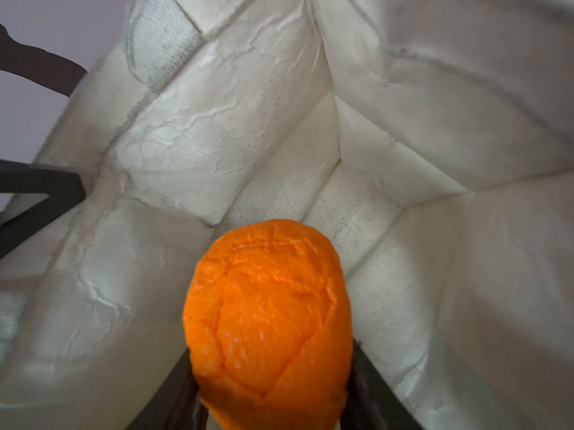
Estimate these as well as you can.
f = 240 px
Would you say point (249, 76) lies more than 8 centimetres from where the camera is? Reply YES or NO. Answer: YES
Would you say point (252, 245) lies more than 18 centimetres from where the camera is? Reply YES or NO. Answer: NO
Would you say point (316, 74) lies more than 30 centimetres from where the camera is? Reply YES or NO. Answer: NO
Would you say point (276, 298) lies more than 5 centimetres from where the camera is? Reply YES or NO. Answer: YES
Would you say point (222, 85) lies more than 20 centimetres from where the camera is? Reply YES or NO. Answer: NO
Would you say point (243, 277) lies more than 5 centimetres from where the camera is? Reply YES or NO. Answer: YES
